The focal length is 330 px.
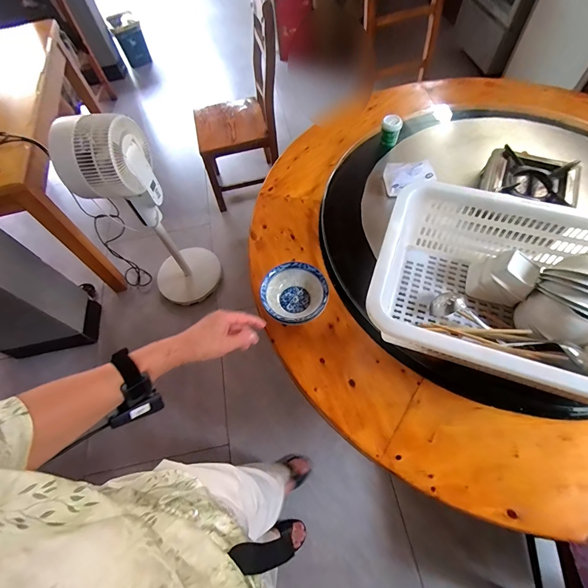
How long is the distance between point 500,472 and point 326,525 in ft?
2.841

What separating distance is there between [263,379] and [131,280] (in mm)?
918

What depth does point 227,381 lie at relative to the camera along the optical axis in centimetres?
160.2

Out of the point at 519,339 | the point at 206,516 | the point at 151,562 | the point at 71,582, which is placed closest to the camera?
the point at 71,582

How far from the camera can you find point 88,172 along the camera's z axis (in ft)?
3.527

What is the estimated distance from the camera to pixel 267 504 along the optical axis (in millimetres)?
723

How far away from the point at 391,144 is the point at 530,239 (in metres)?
0.493

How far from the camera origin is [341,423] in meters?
0.672

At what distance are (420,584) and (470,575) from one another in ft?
0.564

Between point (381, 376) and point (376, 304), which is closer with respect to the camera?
point (376, 304)

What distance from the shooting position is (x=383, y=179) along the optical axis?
0.942m

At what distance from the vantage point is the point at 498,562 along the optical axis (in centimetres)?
102.6

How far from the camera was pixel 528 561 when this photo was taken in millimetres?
977

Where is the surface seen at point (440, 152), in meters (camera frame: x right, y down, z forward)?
(0.475, -0.456, 1.061)

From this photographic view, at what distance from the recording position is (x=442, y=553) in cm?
111.9

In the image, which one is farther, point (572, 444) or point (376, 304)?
point (572, 444)

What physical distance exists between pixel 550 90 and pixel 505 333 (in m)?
1.039

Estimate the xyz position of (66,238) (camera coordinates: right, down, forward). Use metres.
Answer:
(-0.950, -0.233, 1.372)

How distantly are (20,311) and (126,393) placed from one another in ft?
4.214

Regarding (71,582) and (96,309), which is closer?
(71,582)

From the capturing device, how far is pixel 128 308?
175.2cm

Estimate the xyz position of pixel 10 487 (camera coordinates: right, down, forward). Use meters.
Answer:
(-0.177, 0.121, 0.205)

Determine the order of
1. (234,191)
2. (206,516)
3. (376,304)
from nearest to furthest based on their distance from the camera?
1. (206,516)
2. (376,304)
3. (234,191)
